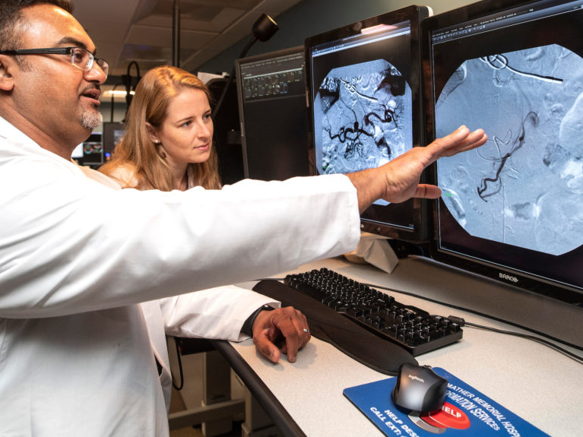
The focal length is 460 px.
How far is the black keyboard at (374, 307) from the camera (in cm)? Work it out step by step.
Opposite edges: (286, 275), (452, 344)
Real size ≈ 33.3 cm
Size in pixels = √((452 - 286)² + (344 - 275)²) = 180 px
Distance from the camera = focal length × real size / size in pixels = 460 × 33.3 / 180 = 85.1 cm
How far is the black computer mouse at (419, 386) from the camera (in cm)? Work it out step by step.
Opposite edges: (392, 389), (447, 389)
Real size ≈ 6.9 cm
Size in pixels = 447 - 392 = 55 px
Distance from the camera = focal length × real size / size in pixels = 460 × 6.9 / 55 = 57.7 cm
